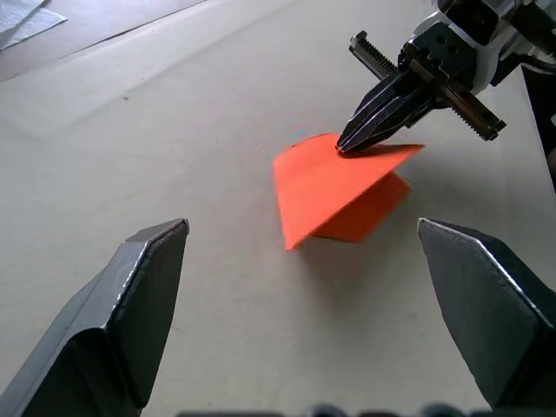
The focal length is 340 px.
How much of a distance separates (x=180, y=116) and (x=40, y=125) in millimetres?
85

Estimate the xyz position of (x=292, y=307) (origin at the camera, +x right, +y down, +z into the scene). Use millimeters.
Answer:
(7, 50, 171)

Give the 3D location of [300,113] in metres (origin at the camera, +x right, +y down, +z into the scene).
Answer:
(0.018, -0.077, 0.280)

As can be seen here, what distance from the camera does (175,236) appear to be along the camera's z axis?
0.090m

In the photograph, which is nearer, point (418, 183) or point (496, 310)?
point (496, 310)

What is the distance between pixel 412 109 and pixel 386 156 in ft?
0.129

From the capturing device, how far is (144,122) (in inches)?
9.07

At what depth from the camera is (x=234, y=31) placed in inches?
13.62

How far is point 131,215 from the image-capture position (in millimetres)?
184

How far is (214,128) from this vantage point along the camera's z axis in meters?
0.244

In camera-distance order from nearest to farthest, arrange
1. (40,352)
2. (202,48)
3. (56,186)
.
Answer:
(40,352), (56,186), (202,48)

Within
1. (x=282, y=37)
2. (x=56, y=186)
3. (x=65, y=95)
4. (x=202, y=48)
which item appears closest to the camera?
(x=56, y=186)

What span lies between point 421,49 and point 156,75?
19.3cm

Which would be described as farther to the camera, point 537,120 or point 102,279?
point 537,120

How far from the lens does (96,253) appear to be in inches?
6.52

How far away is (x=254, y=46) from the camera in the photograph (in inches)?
13.20

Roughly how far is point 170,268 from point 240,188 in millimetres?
130

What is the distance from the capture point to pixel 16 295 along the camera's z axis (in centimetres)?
14.5

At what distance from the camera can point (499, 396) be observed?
67mm

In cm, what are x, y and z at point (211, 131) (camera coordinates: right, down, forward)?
(-4.7, -5.3, 24.1)

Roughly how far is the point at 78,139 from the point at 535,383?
23.5 cm

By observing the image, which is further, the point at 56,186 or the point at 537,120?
the point at 537,120

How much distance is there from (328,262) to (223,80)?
0.180m
